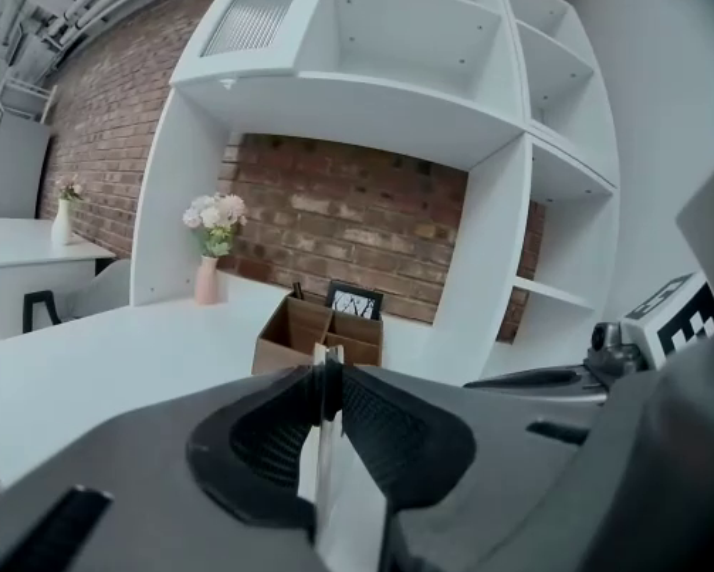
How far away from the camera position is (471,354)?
367mm

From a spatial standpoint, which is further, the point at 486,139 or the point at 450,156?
the point at 450,156

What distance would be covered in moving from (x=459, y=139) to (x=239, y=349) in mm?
611

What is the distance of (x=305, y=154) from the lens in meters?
0.557

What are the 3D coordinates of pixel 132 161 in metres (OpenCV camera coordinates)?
(-0.976, -0.541, 0.537)

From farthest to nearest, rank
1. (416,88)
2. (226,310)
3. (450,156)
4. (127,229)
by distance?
(127,229) > (226,310) > (450,156) > (416,88)

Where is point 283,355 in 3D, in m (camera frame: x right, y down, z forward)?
(-0.108, 0.107, 0.305)

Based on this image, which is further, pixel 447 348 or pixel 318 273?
pixel 318 273

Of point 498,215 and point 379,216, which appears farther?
point 379,216

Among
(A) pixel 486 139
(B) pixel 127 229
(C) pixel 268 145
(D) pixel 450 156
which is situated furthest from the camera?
(B) pixel 127 229

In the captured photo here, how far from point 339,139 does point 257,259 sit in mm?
426

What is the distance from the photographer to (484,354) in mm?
339

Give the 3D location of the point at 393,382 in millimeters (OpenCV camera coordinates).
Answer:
(17, 43, 95)

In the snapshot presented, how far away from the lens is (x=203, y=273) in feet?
1.522

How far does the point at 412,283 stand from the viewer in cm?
63.1

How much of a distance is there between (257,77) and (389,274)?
566mm

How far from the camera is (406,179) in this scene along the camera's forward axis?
57.6cm

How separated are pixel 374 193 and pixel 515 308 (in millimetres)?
577

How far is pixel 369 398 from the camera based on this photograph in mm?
95

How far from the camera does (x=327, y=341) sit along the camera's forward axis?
354mm

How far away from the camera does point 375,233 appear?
0.604 meters

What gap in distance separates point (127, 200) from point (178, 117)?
685 mm

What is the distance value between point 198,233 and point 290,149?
0.375 m
